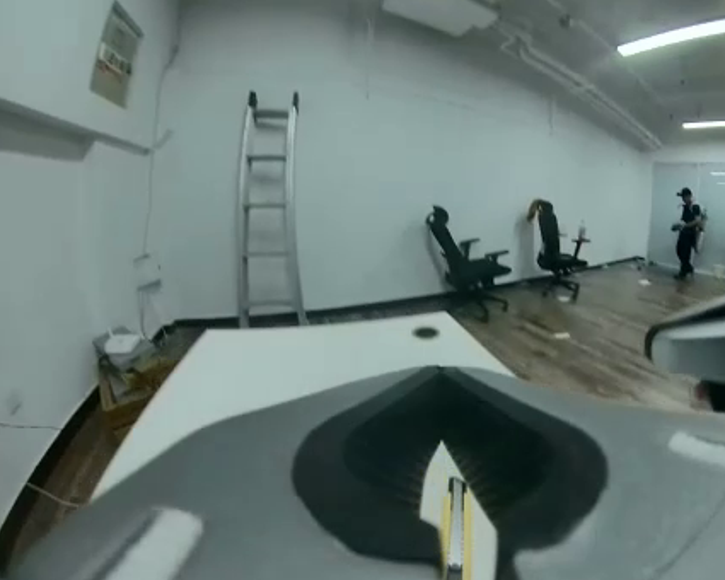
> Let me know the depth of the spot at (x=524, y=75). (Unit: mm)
2088 millimeters.
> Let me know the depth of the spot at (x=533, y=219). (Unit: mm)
2523 millimeters.
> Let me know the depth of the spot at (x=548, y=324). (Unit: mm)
1975 millimeters.
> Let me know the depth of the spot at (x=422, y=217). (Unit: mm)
2400 millimeters.
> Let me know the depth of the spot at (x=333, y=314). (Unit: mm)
2468 millimeters.
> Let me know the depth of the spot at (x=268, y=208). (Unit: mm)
2058 millimeters.
